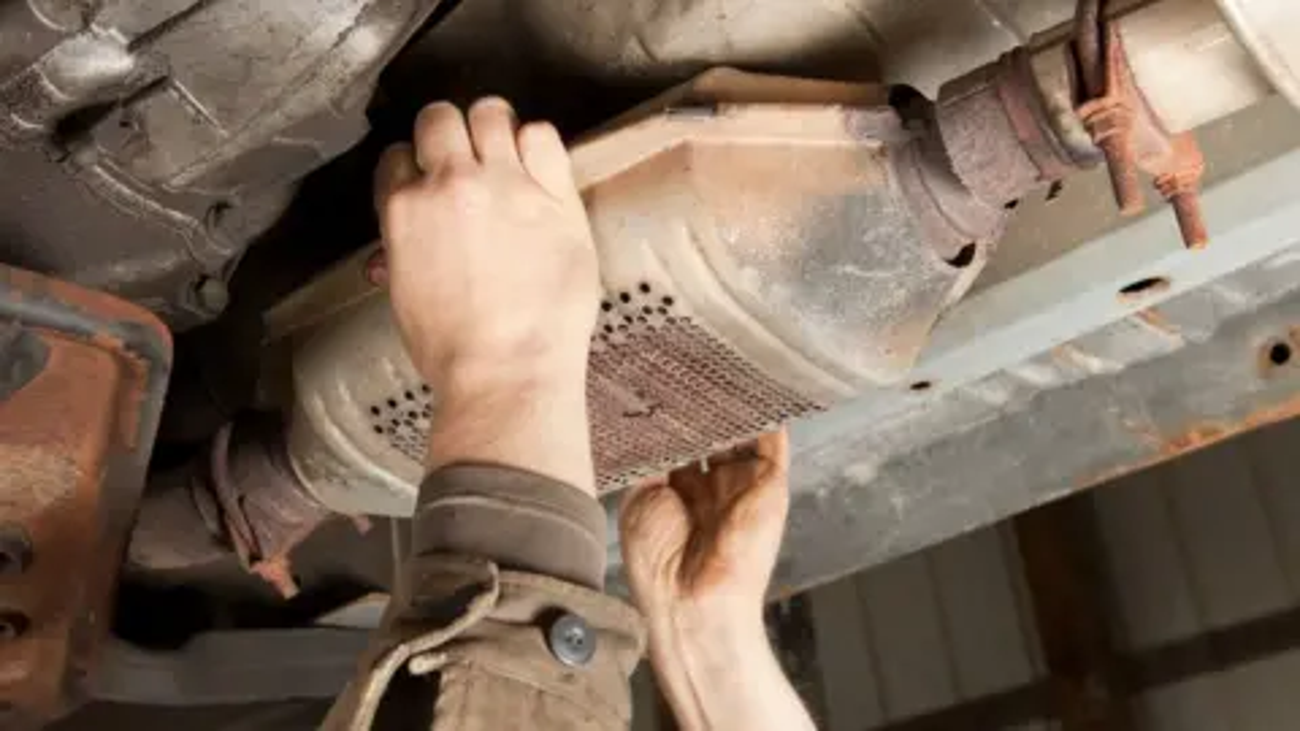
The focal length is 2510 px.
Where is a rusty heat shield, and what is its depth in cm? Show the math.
Position in the image: (691, 282)
Edges: (291, 434), (957, 185)
Size in pixels = sqrt((957 - 291)^2 + (434 - 185)^2) = 711 px
True size ≈ 33.9 cm
Depth = focal length * true size / size in pixels = 2510 * 33.9 / 711 = 119.7 cm
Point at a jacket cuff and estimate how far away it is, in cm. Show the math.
Position in the image: (513, 521)
Edges: (421, 499), (605, 545)
Size in pixels = sqrt((605 - 421)^2 + (545 - 499)^2) = 190 px
True size ≈ 8.1 cm
Depth = focal length * true size / size in pixels = 2510 * 8.1 / 190 = 107.0 cm
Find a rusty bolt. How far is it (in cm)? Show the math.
Position in the image: (1184, 190)
Edges: (1179, 136), (1193, 247)
Size in pixels = sqrt((1193 - 1179)^2 + (247 - 136)^2) = 112 px
True size ≈ 5.0 cm
Depth = focal length * true size / size in pixels = 2510 * 5.0 / 112 = 112.1 cm
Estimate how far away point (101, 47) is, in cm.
112.6
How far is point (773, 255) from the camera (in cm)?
117.4
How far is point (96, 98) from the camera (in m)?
1.158
